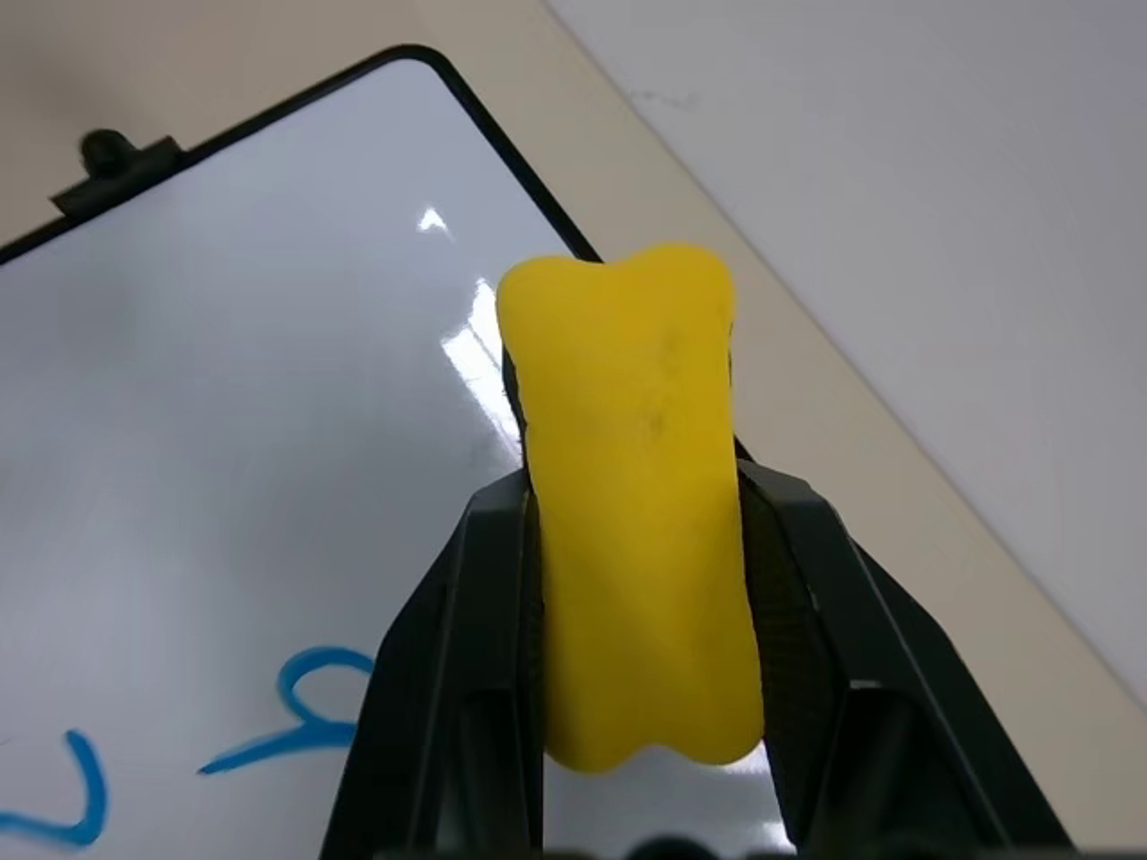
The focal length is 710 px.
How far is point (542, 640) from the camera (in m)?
0.08
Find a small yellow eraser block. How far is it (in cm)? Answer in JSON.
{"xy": [619, 344], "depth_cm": 9.1}
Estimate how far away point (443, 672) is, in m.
0.06
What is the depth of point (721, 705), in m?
0.08
